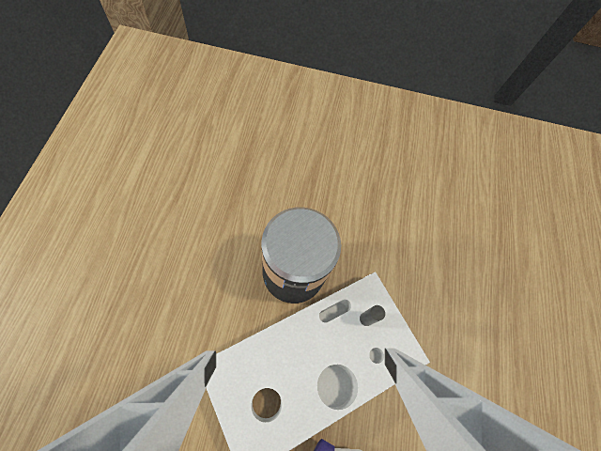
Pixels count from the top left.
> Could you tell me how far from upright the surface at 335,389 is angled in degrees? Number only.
90
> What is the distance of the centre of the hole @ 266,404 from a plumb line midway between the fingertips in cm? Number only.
3.7
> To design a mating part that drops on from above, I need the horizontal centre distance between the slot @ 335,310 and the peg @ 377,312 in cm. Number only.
3.4
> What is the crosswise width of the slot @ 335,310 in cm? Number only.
1.4
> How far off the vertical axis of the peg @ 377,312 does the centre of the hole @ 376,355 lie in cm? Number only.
3.8
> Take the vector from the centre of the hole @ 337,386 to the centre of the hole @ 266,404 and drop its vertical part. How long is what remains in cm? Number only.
7.1
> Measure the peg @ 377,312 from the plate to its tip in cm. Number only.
4.2
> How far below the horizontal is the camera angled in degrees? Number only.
66
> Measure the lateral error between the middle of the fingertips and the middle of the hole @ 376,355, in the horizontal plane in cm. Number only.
9.8
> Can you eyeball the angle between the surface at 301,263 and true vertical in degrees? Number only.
90
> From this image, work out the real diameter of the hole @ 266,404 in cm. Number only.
2.9
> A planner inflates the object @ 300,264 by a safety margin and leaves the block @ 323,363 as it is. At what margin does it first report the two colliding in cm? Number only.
0.9
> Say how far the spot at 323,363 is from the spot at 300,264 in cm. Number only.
11.5
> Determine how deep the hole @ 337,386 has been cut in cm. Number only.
2.8
